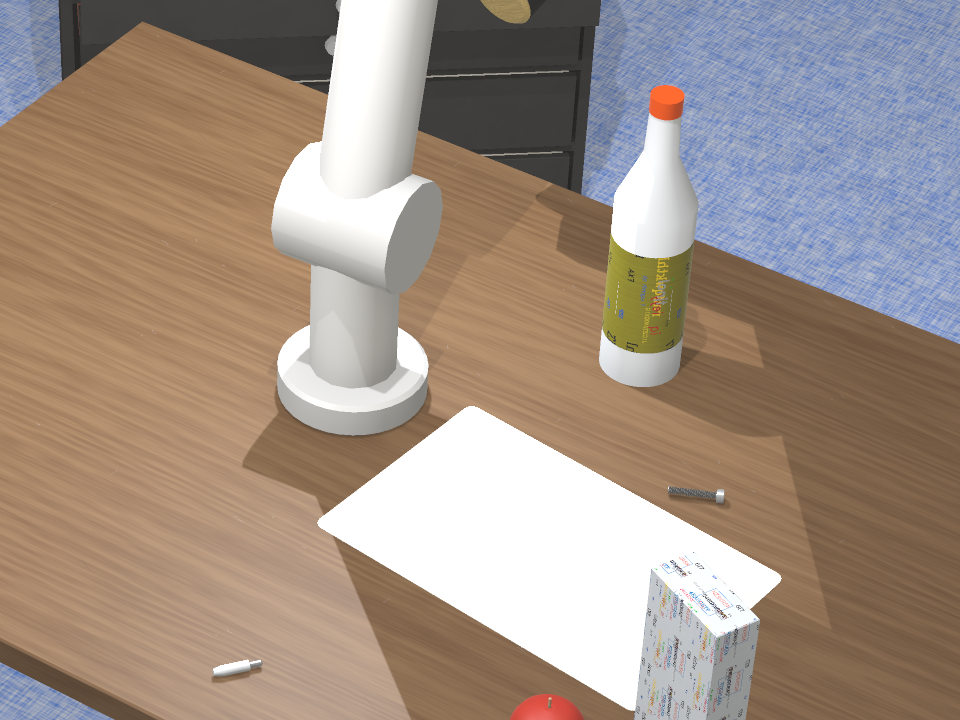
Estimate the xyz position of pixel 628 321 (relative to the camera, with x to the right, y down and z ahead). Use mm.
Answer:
(136, -35, 2830)

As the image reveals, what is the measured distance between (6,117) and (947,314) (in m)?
1.47

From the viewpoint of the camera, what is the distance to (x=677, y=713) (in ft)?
8.04

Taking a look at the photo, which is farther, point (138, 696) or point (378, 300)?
point (378, 300)

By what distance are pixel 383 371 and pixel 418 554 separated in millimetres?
201

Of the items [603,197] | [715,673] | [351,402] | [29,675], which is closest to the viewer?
[715,673]

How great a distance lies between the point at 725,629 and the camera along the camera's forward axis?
2.37 metres

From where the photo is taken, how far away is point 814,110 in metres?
4.89

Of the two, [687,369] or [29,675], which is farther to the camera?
[687,369]

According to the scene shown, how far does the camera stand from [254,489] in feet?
8.97

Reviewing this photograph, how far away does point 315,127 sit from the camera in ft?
10.41

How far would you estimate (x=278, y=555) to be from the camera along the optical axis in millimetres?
2670

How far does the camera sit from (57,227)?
3020mm

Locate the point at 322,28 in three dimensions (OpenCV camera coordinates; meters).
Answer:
(-0.212, -0.447, 4.175)

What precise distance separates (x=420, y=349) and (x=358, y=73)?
1.065 feet

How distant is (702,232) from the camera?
182.03 inches

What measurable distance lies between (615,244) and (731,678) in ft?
1.75
